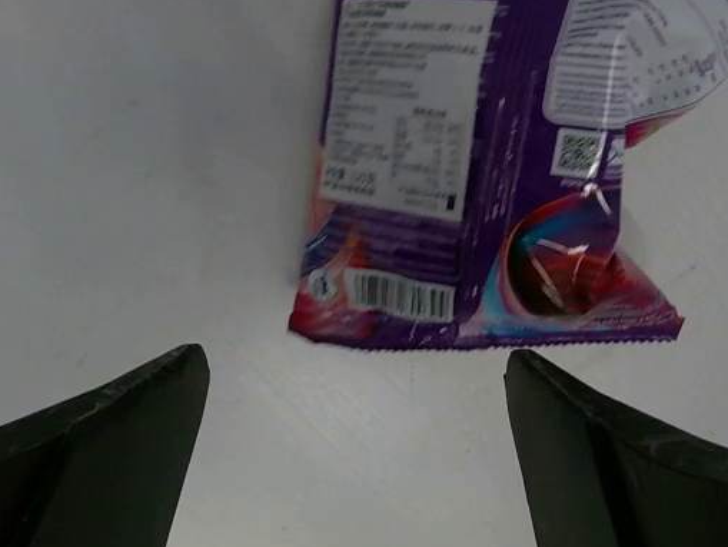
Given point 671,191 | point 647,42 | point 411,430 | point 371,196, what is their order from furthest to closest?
point 411,430
point 671,191
point 371,196
point 647,42

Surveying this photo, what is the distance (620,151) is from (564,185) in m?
0.017

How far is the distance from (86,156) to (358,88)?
96 millimetres

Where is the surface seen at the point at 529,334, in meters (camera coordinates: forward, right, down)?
(0.184, 0.055, 0.020)

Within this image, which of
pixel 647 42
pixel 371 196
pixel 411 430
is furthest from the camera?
pixel 411 430

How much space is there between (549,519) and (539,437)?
16 millimetres

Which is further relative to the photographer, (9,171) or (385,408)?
(385,408)

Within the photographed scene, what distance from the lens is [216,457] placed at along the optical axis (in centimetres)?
23.3

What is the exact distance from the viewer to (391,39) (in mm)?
168

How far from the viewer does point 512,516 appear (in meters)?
0.254

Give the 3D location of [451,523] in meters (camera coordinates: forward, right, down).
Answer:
(0.252, 0.040, 0.115)

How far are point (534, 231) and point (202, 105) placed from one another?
0.116 meters

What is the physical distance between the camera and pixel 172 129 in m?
0.193

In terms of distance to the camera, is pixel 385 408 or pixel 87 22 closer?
pixel 87 22

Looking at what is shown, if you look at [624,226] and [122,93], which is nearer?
[122,93]

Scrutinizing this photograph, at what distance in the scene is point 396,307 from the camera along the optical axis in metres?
0.186

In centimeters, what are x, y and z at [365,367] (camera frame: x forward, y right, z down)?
(22.5, 0.1, 3.8)

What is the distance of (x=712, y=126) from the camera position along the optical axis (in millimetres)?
205

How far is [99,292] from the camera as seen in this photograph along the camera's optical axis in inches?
8.21

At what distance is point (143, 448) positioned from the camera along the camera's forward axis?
11.1 cm

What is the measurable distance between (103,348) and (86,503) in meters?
0.137

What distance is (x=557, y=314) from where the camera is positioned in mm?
171

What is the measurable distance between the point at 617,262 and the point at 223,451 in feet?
0.554
